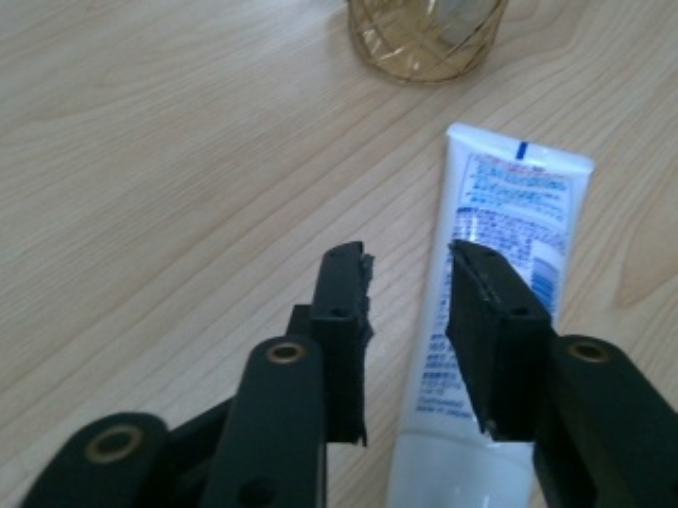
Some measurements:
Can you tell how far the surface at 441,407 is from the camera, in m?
Roughly 0.149 m.
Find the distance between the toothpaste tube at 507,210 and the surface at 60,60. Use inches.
About 8.8 in.
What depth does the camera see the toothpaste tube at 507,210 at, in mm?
162 mm or so.
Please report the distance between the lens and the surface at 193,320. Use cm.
Close to 17.3 cm.
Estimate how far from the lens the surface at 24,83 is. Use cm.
I'd say 22.5 cm.
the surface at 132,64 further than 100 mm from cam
Yes
